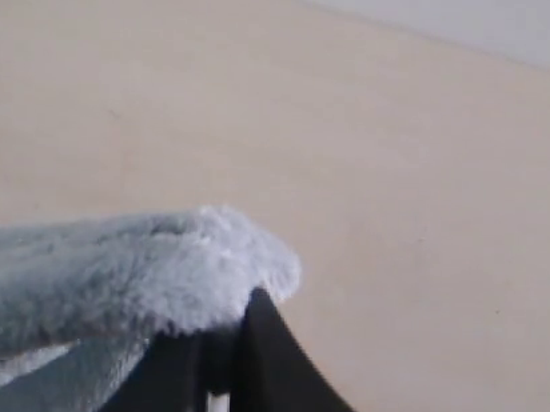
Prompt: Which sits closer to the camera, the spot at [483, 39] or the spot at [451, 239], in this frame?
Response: The spot at [451, 239]

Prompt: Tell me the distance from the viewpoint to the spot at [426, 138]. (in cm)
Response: 66.5 cm

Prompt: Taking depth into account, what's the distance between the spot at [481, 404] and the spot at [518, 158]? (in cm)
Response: 27.5 cm

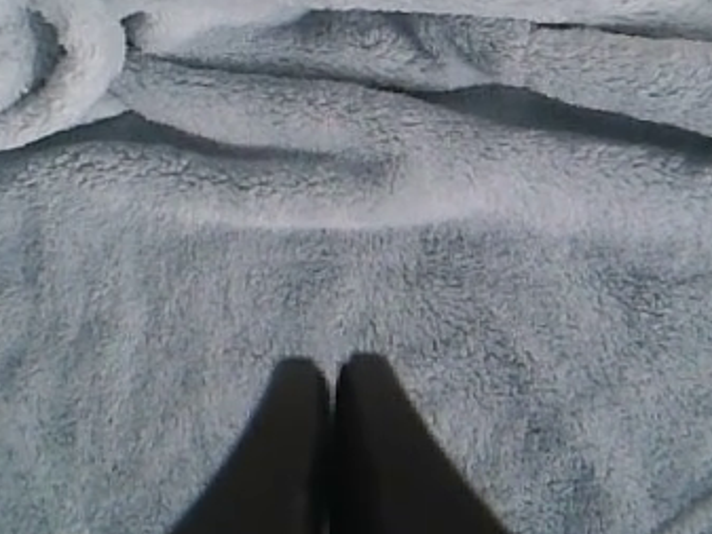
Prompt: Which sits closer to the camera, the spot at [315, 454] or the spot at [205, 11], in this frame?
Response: The spot at [315, 454]

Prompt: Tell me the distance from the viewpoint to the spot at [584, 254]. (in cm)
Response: 28.1 cm

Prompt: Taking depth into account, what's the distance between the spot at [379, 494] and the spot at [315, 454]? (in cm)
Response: 0.9 cm

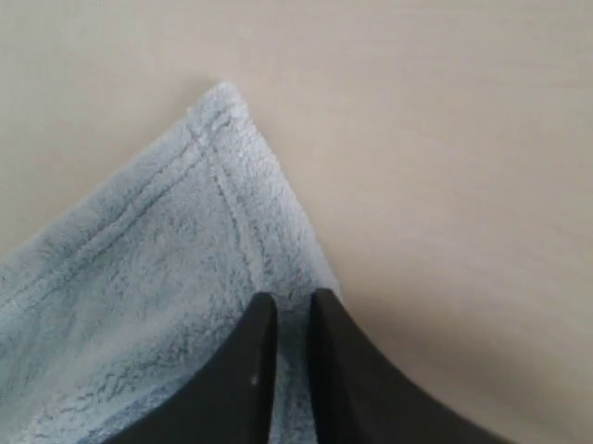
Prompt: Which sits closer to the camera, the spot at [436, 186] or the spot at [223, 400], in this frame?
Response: The spot at [223, 400]

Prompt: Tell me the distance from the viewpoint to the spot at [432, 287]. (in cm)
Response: 12.4 cm

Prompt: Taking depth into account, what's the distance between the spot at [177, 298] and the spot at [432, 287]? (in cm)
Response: 7.9 cm

